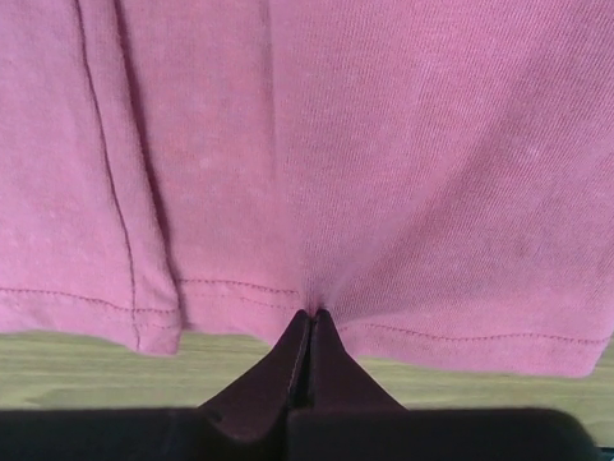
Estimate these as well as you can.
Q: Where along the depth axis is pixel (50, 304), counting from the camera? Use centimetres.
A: 17.5
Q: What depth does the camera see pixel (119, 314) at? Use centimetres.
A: 17.4
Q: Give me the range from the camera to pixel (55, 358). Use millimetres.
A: 208
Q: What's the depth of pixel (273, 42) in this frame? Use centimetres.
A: 11.3
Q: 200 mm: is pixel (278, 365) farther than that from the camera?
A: no
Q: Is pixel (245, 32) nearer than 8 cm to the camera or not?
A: no
